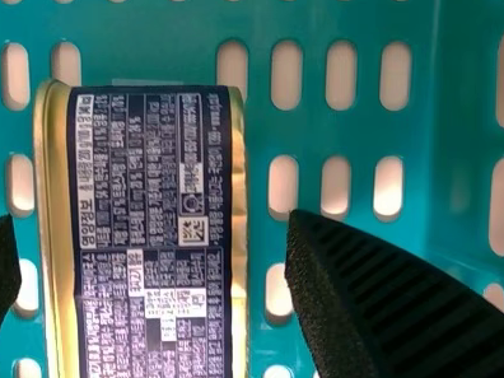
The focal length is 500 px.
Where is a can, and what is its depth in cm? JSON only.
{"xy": [158, 259], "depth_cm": 12.2}
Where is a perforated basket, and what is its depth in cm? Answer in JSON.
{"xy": [452, 113], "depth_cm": 15.9}
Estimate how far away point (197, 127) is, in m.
0.120
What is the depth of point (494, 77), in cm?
13.9
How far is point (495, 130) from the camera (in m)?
0.140
